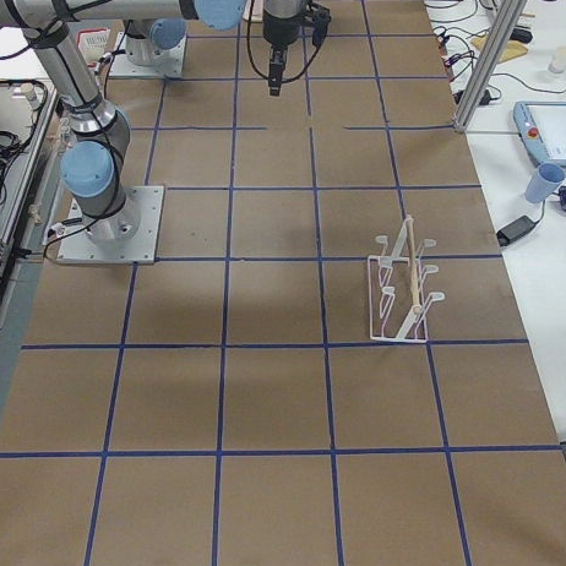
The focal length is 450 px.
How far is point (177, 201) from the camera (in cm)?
127.5
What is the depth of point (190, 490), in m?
0.909
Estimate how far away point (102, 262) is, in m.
1.178
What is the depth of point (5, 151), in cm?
228.4
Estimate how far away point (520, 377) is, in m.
1.014
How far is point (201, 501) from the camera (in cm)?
90.2
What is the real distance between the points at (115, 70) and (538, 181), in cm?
138.2
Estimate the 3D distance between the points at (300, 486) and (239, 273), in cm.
51.8
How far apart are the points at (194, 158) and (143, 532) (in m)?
0.978
